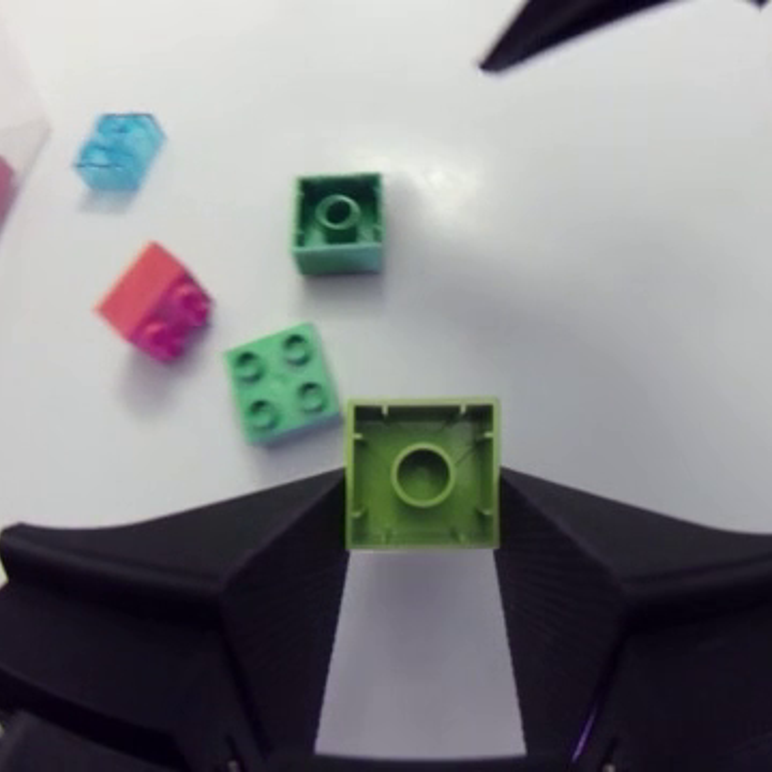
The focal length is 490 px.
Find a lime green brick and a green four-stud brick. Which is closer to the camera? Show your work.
Lime green brick: at (423, 472), depth ≈ 9.6 cm
Green four-stud brick: at (284, 384), depth ≈ 14.7 cm
Compare the depths: 9.6 < 14.7
Closer: lime green brick
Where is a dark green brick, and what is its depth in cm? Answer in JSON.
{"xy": [335, 226], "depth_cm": 16.1}
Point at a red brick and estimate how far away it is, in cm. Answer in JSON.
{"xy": [153, 301], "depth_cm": 13.8}
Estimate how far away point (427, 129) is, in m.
0.20
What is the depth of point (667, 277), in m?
0.19
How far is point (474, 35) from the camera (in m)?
0.23
